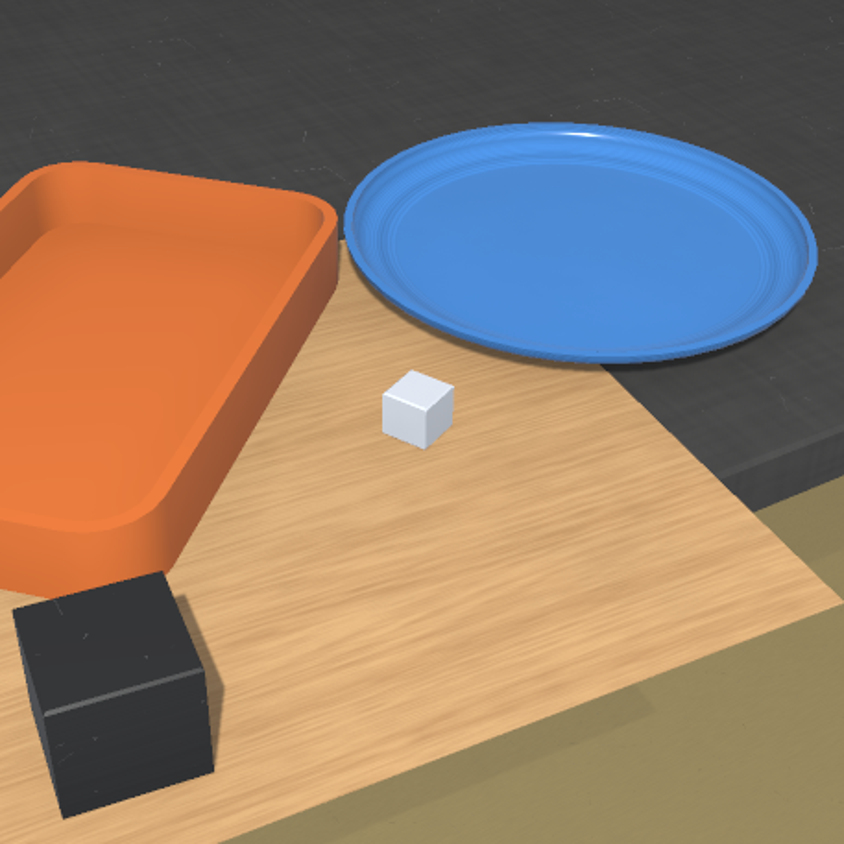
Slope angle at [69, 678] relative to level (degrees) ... 0°
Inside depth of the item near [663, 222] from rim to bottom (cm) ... 1.2 centimeters
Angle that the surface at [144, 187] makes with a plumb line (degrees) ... 0°
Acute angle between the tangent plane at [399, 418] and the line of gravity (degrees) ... 0°
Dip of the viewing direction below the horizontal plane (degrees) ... 37°
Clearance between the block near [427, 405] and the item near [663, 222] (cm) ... 3.8 centimeters
